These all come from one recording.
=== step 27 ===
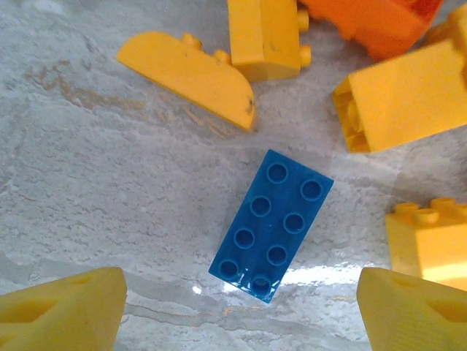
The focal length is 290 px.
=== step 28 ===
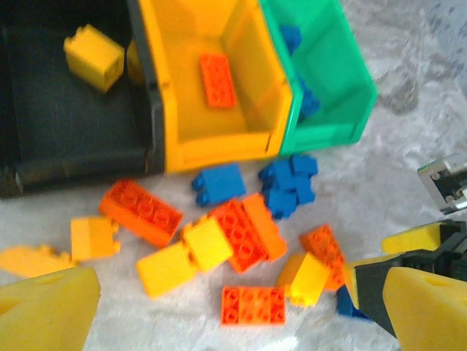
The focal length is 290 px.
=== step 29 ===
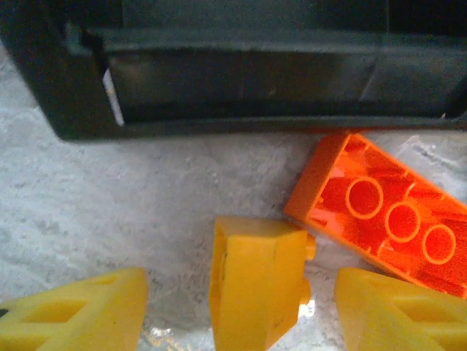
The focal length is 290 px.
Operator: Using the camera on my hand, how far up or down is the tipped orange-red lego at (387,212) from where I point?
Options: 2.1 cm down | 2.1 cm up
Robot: 2.1 cm up
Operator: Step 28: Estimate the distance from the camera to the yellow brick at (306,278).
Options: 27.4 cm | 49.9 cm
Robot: 27.4 cm
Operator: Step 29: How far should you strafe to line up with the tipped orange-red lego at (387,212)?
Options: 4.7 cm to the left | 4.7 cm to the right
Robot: 4.7 cm to the right
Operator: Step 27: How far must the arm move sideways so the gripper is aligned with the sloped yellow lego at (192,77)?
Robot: 2.0 cm to the left
